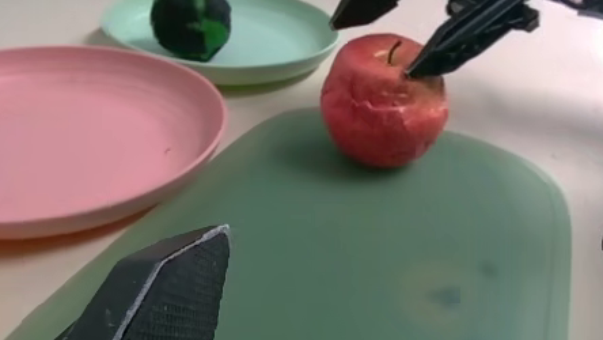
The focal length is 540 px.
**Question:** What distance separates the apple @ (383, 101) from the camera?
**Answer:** 29.0 cm

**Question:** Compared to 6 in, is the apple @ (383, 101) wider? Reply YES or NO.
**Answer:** NO

